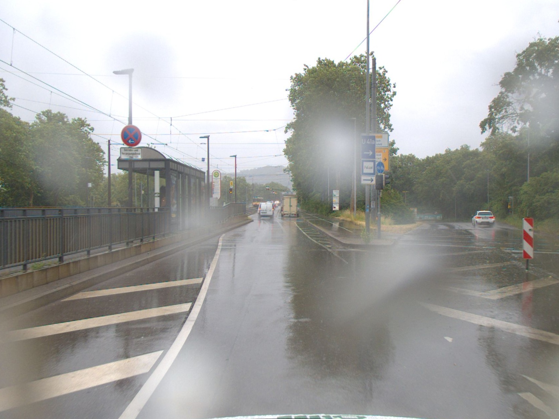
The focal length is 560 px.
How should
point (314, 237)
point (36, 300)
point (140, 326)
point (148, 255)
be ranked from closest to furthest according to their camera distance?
1. point (140, 326)
2. point (36, 300)
3. point (148, 255)
4. point (314, 237)

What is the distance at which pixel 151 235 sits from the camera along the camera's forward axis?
17.1 metres

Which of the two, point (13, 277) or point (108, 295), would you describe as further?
point (108, 295)

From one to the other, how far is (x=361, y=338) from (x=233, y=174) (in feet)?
119

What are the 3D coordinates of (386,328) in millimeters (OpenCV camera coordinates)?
(7819, 8216, 40918)

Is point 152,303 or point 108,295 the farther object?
point 108,295

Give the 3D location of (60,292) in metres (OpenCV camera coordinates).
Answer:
(-3.47, 1.25, 9.03)

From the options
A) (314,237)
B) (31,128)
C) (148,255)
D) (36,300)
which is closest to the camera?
(36,300)

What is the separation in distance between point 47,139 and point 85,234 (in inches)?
2434

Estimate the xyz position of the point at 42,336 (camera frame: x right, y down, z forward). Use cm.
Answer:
(-277, 142, 666)

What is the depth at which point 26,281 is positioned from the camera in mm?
8835

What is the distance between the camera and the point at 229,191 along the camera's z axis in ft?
185

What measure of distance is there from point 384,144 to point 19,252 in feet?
113

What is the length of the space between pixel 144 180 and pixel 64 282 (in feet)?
20.3

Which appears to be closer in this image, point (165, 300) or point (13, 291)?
point (13, 291)

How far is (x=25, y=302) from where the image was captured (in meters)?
8.01

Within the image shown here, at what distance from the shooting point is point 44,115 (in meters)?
79.1

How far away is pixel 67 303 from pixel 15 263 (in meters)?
0.97

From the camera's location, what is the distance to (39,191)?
6725 cm

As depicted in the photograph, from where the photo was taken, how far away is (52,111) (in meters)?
80.2

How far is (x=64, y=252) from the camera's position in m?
10.6

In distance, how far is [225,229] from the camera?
3275cm

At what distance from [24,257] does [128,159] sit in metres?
7.03
